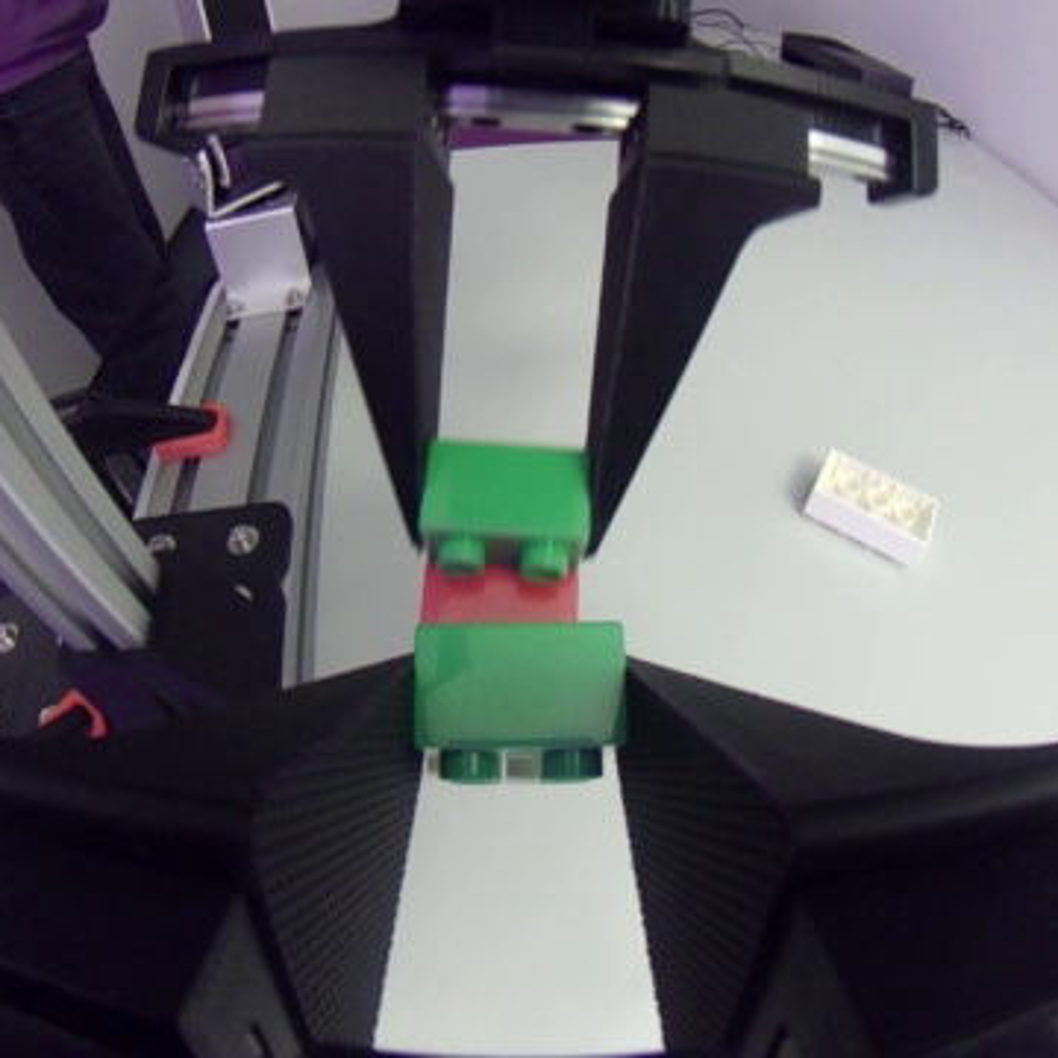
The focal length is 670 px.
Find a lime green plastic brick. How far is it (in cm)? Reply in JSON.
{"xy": [518, 680], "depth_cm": 9.9}
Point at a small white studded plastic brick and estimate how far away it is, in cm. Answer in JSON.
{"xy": [865, 504], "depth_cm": 29.5}
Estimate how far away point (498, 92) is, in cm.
10.8
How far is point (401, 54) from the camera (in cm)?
9.4
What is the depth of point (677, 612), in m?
0.285
